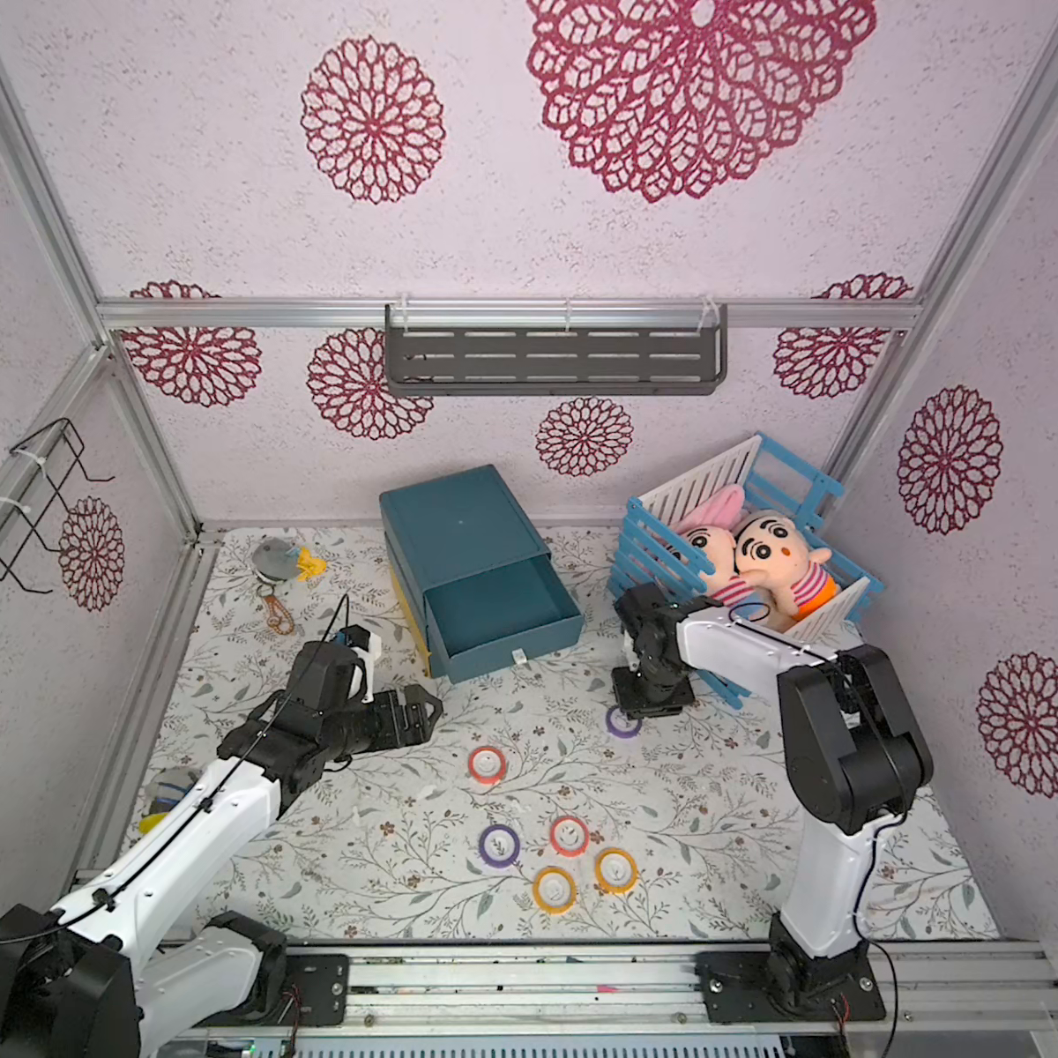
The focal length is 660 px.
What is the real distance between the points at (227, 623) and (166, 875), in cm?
67.5
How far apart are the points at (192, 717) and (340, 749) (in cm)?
41.0
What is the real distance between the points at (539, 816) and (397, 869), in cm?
20.0
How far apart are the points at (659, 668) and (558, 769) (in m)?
0.23
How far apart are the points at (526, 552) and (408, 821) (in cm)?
39.8
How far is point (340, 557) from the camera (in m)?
1.20
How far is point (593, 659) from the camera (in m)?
1.05
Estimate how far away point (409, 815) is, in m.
0.89
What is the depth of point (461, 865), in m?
0.85
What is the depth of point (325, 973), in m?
0.77
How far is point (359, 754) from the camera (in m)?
0.73
